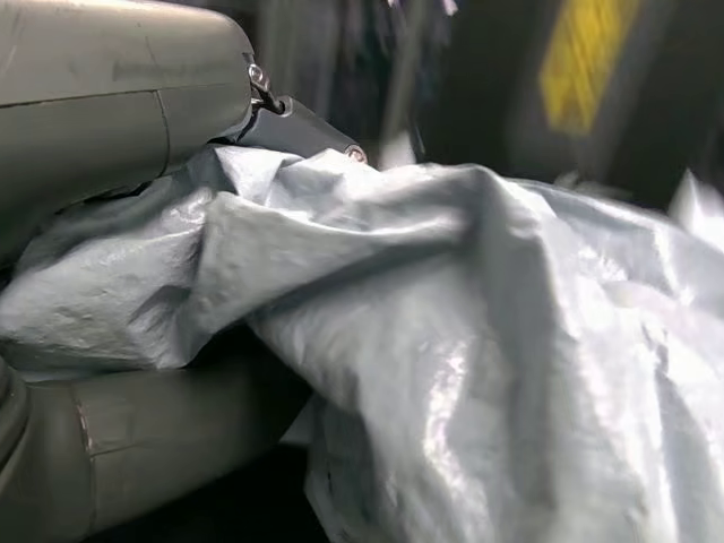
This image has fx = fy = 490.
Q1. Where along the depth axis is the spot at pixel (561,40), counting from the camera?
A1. 23.0 cm

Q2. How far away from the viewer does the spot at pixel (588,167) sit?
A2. 25.1 cm

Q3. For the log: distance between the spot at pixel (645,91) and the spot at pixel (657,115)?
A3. 1.3 cm

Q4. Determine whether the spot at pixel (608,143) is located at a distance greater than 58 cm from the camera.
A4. no

